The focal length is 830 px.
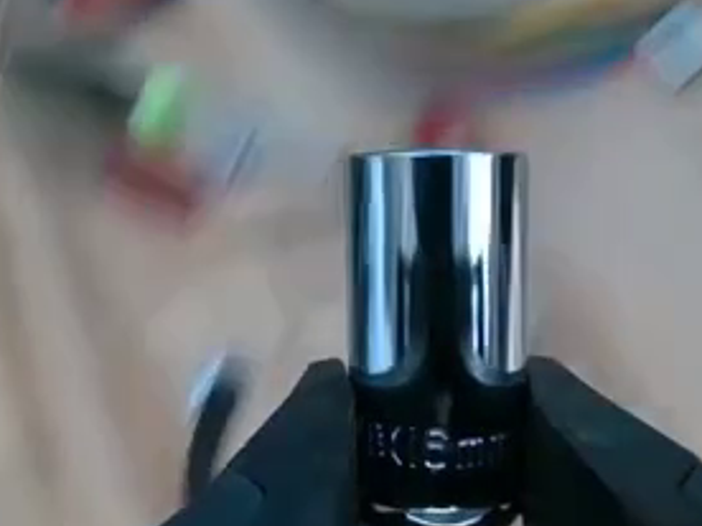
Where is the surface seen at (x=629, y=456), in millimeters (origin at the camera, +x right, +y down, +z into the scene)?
(26, 18, 76)

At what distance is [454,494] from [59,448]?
332 mm

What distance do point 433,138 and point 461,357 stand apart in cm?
26.5

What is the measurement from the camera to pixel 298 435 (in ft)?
0.268

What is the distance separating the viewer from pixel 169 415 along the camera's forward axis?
367 mm

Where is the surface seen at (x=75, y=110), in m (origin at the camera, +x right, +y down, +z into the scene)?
(-0.144, -0.080, 0.431)

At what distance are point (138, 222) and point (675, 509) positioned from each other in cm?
36.1

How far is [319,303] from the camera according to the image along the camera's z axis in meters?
0.356

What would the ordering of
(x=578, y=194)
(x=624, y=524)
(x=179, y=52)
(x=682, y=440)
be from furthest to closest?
1. (x=179, y=52)
2. (x=578, y=194)
3. (x=682, y=440)
4. (x=624, y=524)

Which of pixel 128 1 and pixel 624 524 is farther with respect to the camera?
pixel 128 1

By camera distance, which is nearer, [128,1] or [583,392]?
[583,392]

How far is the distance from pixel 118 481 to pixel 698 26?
0.314 metres

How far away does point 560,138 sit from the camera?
33.8 centimetres

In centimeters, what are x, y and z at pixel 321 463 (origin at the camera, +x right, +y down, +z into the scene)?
(-0.3, 1.8, 7.5)

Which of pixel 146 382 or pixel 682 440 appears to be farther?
pixel 146 382

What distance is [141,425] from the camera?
37.1 centimetres

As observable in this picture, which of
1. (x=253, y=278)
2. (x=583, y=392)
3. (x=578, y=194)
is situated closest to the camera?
(x=583, y=392)

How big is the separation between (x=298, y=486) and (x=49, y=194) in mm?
388

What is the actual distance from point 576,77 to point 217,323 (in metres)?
0.188

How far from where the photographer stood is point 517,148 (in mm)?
343

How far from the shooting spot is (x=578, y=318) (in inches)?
12.48

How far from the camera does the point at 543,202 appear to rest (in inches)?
13.14

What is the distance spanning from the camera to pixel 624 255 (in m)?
0.317
